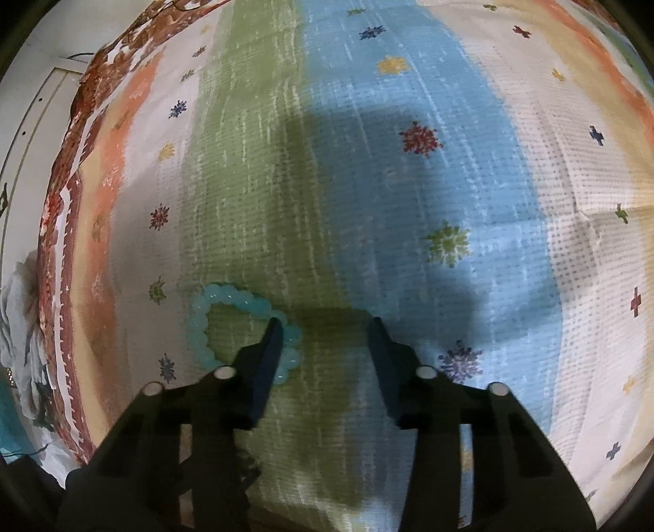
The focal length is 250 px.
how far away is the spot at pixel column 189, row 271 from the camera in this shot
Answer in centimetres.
14.6 centimetres
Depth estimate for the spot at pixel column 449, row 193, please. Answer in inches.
4.2 inches
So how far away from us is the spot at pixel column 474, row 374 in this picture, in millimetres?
96 millimetres
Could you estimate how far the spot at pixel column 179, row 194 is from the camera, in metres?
0.159 metres
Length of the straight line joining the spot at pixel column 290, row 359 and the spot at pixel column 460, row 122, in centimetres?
15.8 centimetres
